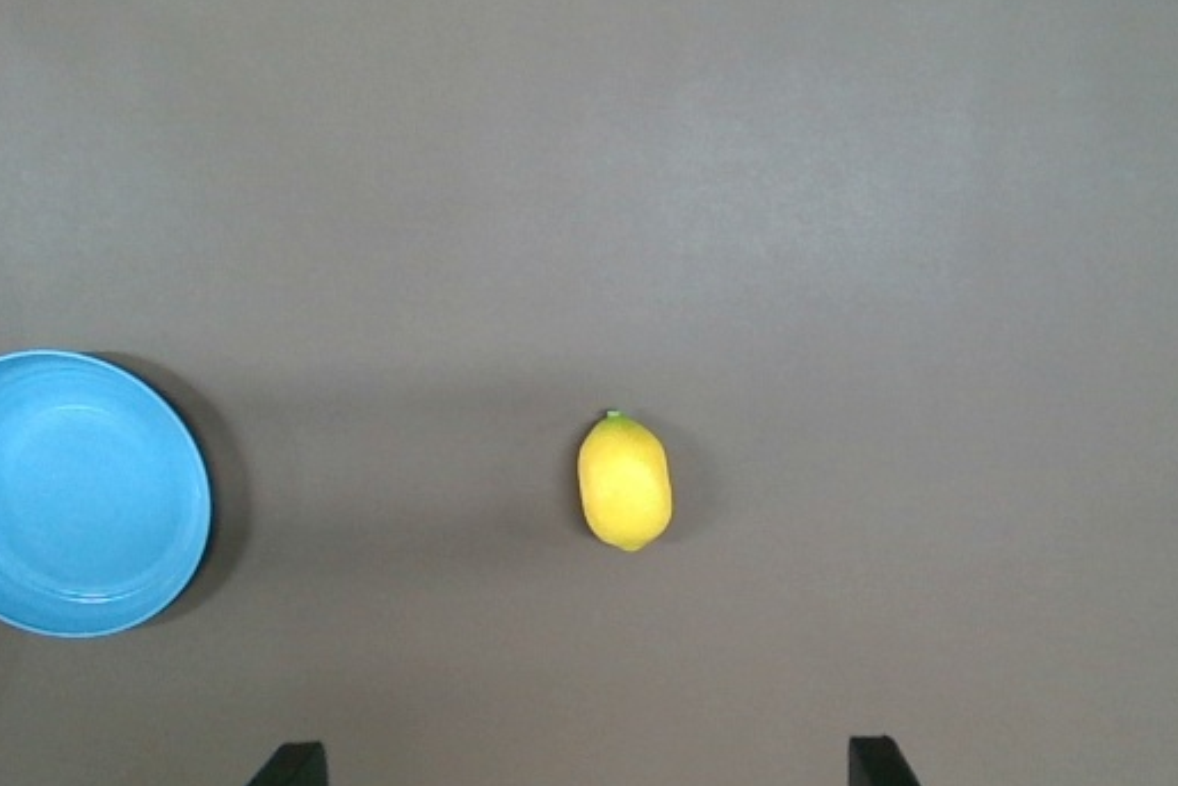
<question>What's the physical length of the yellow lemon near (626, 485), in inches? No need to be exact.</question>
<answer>I'd say 4 inches.</answer>
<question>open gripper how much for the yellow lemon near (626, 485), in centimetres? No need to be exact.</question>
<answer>6 centimetres, roughly.</answer>
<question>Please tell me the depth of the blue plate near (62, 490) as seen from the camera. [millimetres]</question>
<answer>I'd estimate 598 millimetres.</answer>
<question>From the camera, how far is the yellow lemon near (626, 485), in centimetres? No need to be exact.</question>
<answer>I'd say 55 centimetres.</answer>
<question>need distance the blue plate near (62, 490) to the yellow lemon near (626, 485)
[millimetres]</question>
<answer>About 389 millimetres apart.</answer>
